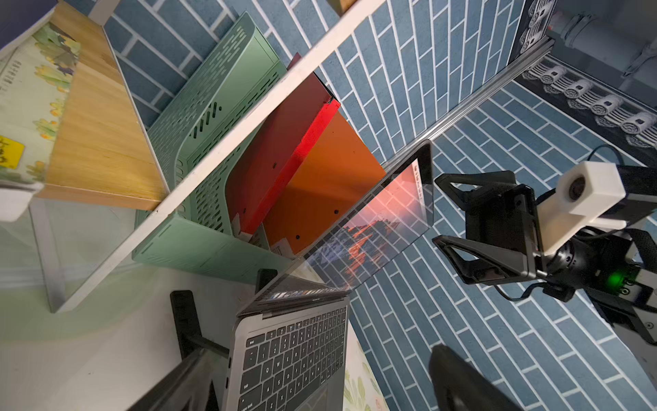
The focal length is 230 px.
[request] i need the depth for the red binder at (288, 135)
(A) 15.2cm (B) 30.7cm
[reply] B
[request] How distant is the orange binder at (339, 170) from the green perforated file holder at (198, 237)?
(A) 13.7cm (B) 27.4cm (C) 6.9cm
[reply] B
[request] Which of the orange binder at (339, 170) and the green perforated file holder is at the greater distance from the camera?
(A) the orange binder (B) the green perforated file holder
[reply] A
